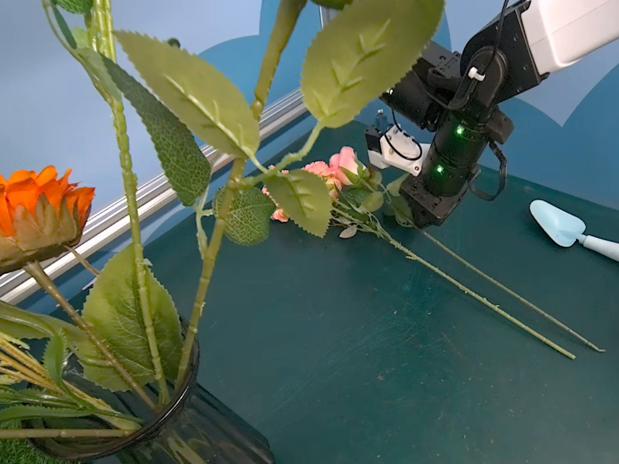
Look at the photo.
Compared with the surface at (555, 164), is the surface at (208, 428) closer to the camera? Answer in JSON. Answer: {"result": true}
Compared with the surface at (466, 168), is the surface at (376, 265) closer to the camera? Answer in JSON. Answer: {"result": false}
